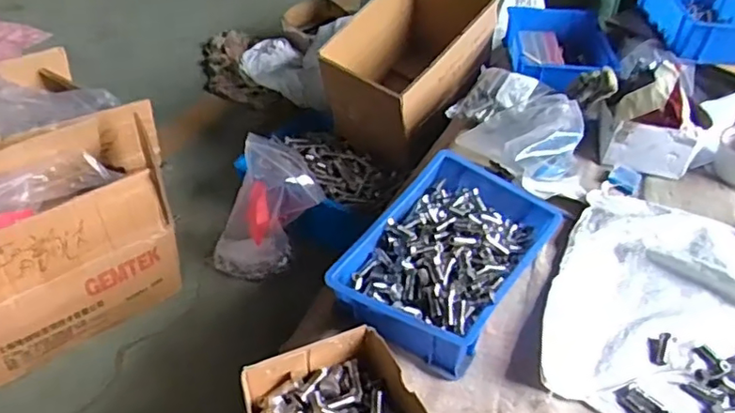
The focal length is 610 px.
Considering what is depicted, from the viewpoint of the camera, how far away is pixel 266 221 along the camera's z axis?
1.132 metres

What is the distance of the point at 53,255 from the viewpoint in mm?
923

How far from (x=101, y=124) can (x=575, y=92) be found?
0.869m

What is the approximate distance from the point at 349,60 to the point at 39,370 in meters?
0.779

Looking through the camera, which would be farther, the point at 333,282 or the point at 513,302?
the point at 513,302

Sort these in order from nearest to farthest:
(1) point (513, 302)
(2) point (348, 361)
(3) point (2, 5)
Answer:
(2) point (348, 361) < (1) point (513, 302) < (3) point (2, 5)

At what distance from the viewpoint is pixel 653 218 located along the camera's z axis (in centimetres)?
83.8

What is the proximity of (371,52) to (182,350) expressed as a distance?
27.69 inches

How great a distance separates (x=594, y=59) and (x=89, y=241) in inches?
38.01

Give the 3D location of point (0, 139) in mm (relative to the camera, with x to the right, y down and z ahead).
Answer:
(-652, -119, 1078)

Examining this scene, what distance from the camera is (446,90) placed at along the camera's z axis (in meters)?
1.154

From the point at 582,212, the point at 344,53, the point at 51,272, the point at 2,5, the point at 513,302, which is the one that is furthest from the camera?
the point at 2,5

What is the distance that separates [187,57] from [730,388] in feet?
5.583

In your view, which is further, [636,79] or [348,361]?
[636,79]

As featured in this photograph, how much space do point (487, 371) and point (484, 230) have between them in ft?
0.524

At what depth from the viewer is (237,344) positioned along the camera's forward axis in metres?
1.054

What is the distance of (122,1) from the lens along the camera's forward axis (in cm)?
229.9

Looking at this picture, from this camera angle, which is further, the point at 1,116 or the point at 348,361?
the point at 1,116

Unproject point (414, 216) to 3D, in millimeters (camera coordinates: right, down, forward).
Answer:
(57, 12, 741)

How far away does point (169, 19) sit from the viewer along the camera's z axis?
7.176ft

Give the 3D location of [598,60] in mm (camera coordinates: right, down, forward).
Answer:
(445, -282, 1171)

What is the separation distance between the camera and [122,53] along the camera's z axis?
6.451 feet

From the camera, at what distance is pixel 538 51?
1227 millimetres
